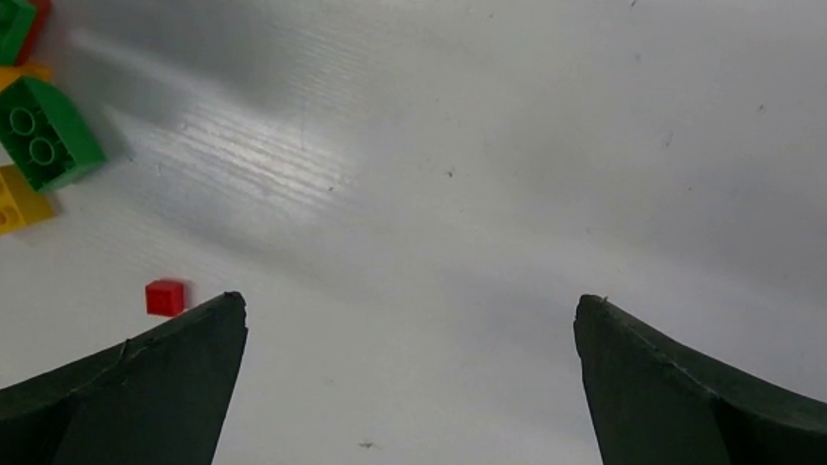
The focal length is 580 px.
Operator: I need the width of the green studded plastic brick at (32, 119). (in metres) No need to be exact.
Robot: 0.04 metres
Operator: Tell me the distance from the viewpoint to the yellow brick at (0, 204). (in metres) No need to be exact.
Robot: 0.29 metres
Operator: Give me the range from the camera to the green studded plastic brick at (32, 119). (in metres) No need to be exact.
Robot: 0.27 metres
